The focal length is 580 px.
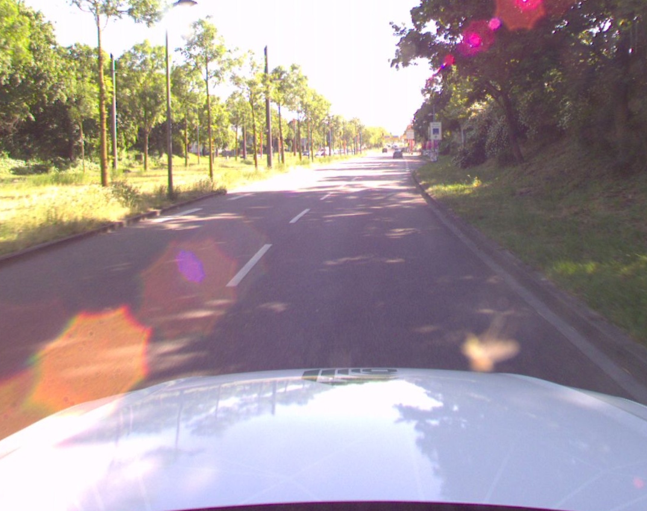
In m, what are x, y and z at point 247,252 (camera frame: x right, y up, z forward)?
(-1.15, 0.08, 9.19)

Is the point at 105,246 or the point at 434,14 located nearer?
the point at 105,246

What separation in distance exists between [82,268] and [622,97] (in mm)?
11452

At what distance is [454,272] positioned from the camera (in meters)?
7.37

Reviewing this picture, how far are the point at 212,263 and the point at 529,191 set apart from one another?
10325mm

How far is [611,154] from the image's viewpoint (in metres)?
13.5

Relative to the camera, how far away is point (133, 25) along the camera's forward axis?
14931 mm

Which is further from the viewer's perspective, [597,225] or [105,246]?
[105,246]

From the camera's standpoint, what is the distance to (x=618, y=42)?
11552mm

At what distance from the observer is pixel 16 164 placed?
48.2m

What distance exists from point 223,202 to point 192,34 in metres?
8.74

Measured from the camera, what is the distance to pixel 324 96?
60647mm

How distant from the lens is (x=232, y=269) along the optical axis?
7.82 metres

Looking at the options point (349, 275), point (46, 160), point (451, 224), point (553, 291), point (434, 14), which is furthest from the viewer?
point (46, 160)

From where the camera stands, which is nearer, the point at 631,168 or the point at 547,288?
the point at 547,288

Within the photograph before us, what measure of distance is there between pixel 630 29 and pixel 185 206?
12000mm

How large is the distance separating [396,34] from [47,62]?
29210 mm

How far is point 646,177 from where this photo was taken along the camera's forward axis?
11061 mm

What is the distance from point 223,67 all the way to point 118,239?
14724mm

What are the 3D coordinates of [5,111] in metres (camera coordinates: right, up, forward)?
(-23.56, 10.59, 42.98)

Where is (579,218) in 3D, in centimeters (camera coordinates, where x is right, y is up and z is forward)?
(434, 63, 979)

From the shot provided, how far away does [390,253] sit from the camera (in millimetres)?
8837

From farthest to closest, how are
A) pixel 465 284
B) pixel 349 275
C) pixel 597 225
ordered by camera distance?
pixel 597 225
pixel 349 275
pixel 465 284
